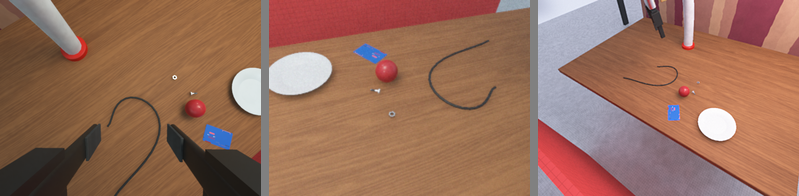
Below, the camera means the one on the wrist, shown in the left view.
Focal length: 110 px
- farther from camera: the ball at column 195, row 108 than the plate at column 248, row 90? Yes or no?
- No.
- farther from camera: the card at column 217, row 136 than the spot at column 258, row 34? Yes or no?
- No.
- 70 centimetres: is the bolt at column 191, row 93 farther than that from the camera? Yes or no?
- No.
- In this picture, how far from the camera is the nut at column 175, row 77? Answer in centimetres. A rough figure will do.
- Approximately 39 centimetres.
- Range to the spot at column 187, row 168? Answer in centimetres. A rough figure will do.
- Approximately 35 centimetres.
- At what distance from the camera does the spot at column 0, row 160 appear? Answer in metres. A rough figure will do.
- Approximately 0.36 metres.
